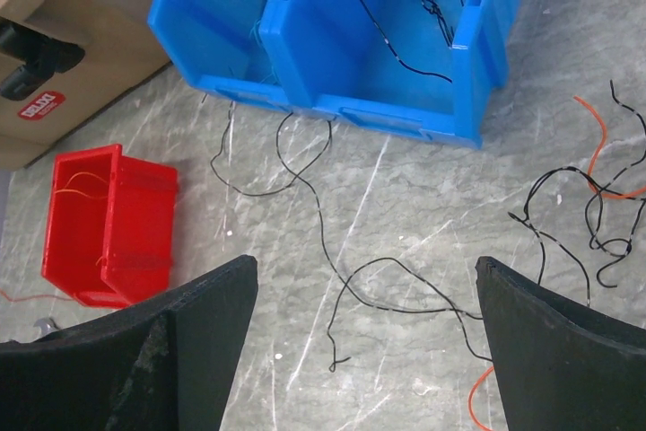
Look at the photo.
If each half of the frame held a separate inventory, which half's inventory, left or right, would be missing the red plastic bin at x=107, y=262?
Answer: Right.
If each half of the frame held a separate inventory, which half's inventory, right or left, would be missing the smooth blue plastic bin at x=205, y=29?
Answer: Right.
Would the smooth blue plastic bin at x=205, y=29 be on the right or left hand side of a person looking over the camera's shoulder?
Answer: Left.
